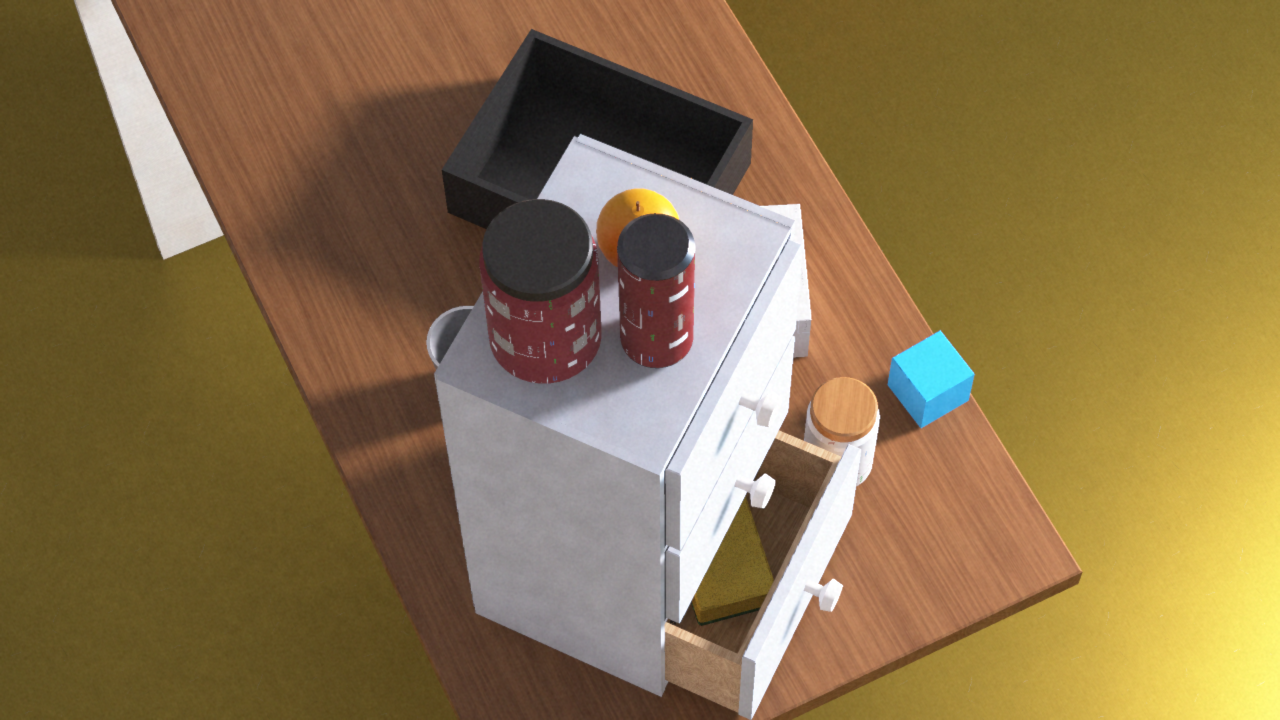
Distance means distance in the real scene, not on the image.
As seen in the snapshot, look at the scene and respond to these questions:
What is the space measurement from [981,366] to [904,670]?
1.454 feet

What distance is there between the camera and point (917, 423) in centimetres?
229.9

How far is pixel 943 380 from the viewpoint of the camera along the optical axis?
89.04 inches

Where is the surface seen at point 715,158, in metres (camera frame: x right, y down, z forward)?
(0.072, -0.192, 2.434)

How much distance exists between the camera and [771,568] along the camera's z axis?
222.3 cm

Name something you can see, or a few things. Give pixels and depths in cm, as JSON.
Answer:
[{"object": "jar", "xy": [844, 420], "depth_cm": 218.0}, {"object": "cube", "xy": [930, 379], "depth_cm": 226.2}]

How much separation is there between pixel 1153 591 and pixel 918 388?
105.9cm

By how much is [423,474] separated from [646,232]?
608 mm

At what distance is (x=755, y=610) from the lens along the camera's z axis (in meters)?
2.201

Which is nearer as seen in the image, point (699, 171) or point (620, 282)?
point (620, 282)

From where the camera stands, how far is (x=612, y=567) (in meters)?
1.984

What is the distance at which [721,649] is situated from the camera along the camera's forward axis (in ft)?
6.810

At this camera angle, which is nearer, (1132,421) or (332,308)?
(332,308)

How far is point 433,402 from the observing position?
7.597 ft

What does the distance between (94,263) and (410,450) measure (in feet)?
4.223

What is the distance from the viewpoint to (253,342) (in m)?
3.386

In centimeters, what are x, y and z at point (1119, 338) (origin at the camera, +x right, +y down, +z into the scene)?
(63.4, -2.8, 337.6)
